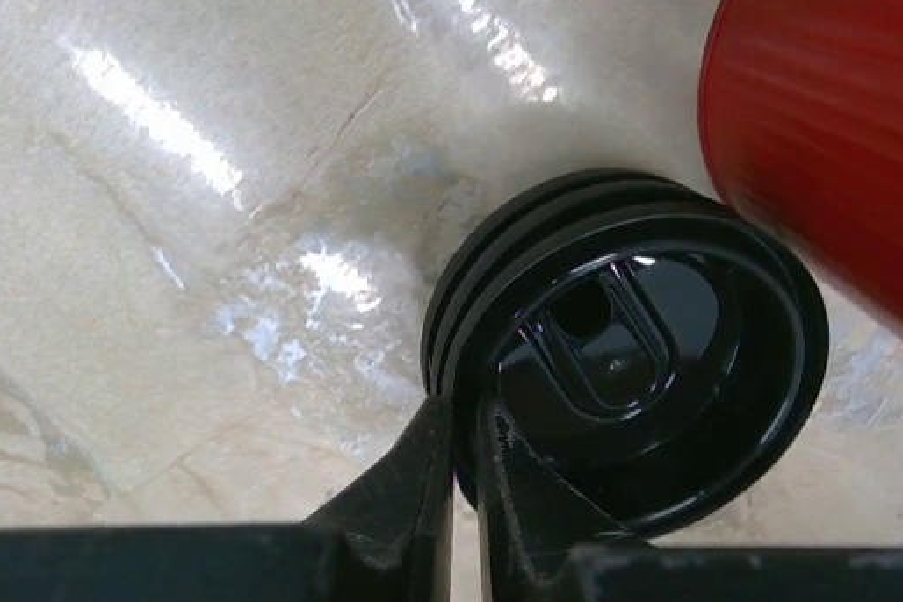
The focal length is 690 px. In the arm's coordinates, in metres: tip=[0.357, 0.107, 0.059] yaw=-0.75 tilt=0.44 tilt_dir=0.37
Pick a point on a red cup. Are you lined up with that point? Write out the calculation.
Red cup: at (863, 71)
Where the gripper would land: (448, 360)
Gap right in the picture ≈ 0.071 m
Gap up in the picture ≈ 0.069 m
Picture right, in the arm's axes = (cos(yaw), sin(yaw)) = (cos(-0.75), sin(-0.75)) = (0.732, -0.682)
Picture up, in the arm's axes = (-sin(yaw), cos(yaw)) = (0.682, 0.732)
Move = gap right × picture right + gap up × picture up = 0.071 × (0.732, -0.682) + 0.069 × (0.682, 0.732) = (0.099, 0.002) m
New position = tip + move = (0.357, 0.107) + (0.099, 0.002) = (0.456, 0.109) m
Length of the move = √(0.099² + 0.002²) = 0.099 m
Lined up (within 0.02 m)? 0.099 ≥ 0.02, so no
